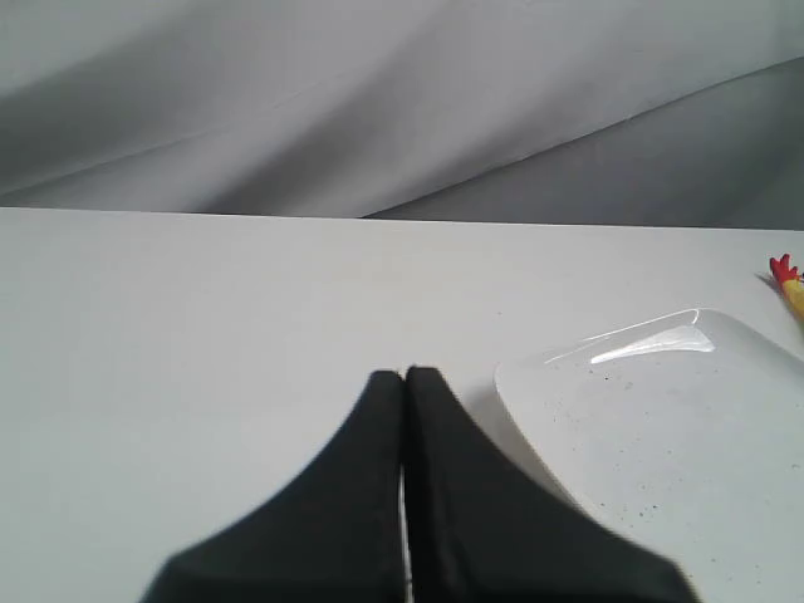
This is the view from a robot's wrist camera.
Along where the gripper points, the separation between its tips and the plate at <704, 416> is 23.1 cm.
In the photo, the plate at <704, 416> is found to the right of the gripper.
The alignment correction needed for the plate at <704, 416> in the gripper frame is 18.7 cm to the right and 14.7 cm down.
